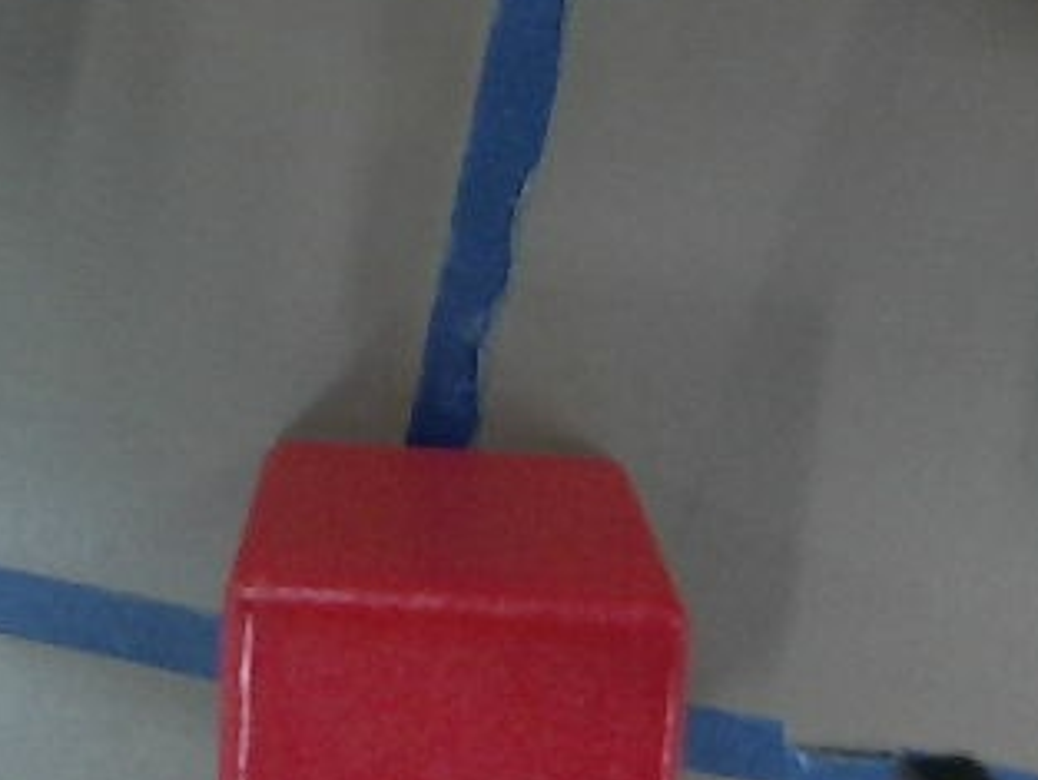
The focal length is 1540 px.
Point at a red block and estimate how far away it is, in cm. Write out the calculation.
Location: (449, 738)
Opposite edges: (223, 713), (677, 741)
Size in the image = √((677 - 223)² + (741 - 713)²) = 455 px
Physical size ≈ 4.9 cm
Depth = focal length × physical size / size in the image = 1540 × 4.9 / 455 = 16.6 cm
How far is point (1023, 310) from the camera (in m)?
0.20
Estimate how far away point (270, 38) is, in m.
0.20
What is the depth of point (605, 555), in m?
0.18
